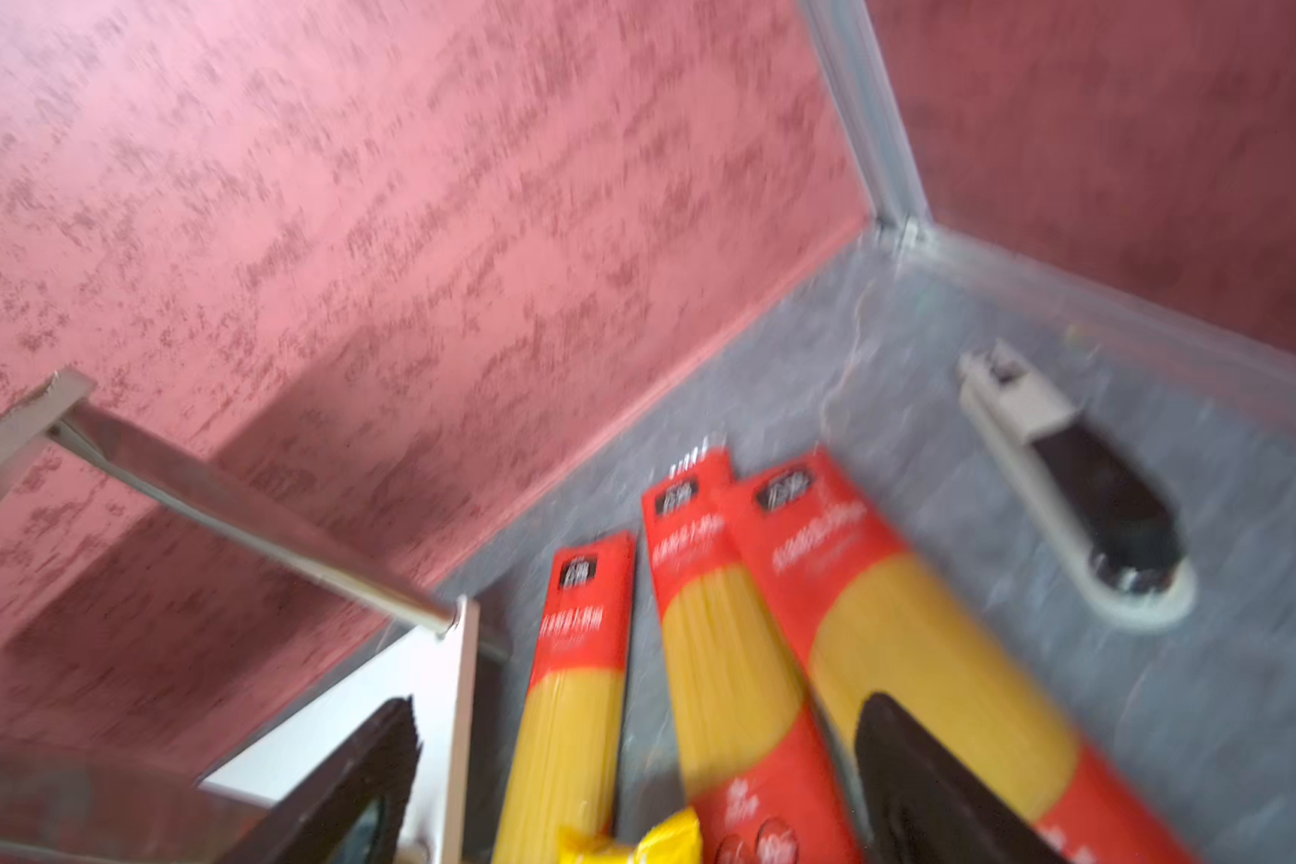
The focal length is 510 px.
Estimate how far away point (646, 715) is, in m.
0.346
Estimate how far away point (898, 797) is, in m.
0.080
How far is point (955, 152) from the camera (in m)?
0.410
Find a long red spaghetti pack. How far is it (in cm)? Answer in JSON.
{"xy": [755, 765], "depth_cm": 26.3}
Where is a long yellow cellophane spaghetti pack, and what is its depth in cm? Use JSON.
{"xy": [565, 756], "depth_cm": 33.3}
